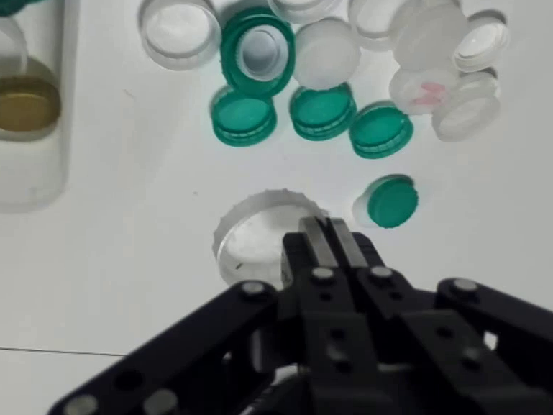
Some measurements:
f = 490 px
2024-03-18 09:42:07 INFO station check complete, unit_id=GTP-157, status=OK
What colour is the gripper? Mostly black
Tell me how far into the scene the surface at column 319, row 23 sits, measured from the camera. Report lengths in cm. Number only. 26.0
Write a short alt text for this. A black gripper above green and clear plastic caps on a white surface.
From where this photo was taken, how far away is the surface at column 271, row 80 (cm)? Number only. 25.9
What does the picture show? A black robotic gripper reaches over a white surface scattered with green and clear plastic caps, with a clear container holding a gold cap at the left.
how far the surface at column 478, row 213 from the surface at column 509, row 314
Report lengths in cm. Number only. 35.7
What's the 3D distance the surface at column 21, row 250 to the gold disc at column 21, row 107 (cm)? Number only. 16.6
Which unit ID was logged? The logged unit ID is GTP-157.
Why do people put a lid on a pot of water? A lid traps heat and steam, so the water boils faster.
